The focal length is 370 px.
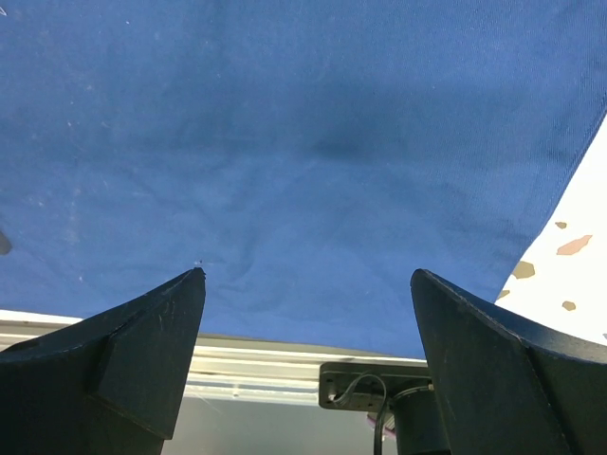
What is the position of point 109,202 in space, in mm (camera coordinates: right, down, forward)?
(-127, -20, 233)

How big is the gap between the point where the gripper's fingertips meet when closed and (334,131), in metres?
0.08

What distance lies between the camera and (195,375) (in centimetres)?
36.9

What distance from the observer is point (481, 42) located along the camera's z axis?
161 millimetres

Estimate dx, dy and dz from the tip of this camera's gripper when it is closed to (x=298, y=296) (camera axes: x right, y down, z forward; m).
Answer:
(-0.008, 0.029, 0.129)

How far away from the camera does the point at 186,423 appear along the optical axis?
0.43 meters

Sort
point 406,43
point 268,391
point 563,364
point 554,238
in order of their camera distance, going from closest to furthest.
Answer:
point 563,364, point 406,43, point 554,238, point 268,391

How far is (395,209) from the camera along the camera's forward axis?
0.724 ft

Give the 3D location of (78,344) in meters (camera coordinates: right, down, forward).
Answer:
(-0.046, 0.022, 0.074)

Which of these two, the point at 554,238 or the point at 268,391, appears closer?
the point at 554,238

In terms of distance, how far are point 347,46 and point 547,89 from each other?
0.10 meters

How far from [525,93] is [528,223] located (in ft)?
0.26

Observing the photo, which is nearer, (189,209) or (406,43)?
(406,43)

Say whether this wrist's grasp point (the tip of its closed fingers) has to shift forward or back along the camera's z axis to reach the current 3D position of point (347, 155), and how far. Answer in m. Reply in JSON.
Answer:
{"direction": "forward", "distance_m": 0.050}

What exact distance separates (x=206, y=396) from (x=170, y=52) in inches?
13.38

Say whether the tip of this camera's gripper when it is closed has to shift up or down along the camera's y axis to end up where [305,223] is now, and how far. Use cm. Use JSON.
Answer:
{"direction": "up", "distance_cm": 2.4}

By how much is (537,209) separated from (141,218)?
0.24 m

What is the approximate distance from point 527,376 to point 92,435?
8.6 cm

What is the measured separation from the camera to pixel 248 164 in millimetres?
207

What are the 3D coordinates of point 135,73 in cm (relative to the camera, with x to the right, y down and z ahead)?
(-8.5, -7.8, 17.9)

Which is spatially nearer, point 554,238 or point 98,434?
point 98,434

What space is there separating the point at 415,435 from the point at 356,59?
282mm

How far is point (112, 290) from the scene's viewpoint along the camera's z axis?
291 millimetres

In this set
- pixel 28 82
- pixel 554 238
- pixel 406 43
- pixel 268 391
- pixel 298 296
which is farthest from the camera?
pixel 268 391

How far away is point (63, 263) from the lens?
0.900ft

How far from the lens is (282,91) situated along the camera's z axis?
0.591 ft

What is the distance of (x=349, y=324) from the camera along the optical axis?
11.60 inches
